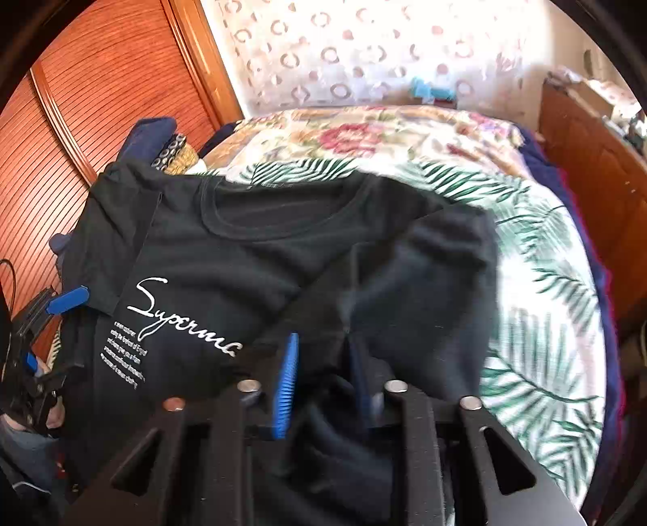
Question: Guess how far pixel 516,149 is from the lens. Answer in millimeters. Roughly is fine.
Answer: roughly 696 mm

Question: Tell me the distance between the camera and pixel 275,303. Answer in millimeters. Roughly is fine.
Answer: roughly 183 mm

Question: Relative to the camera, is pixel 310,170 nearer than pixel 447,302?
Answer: no

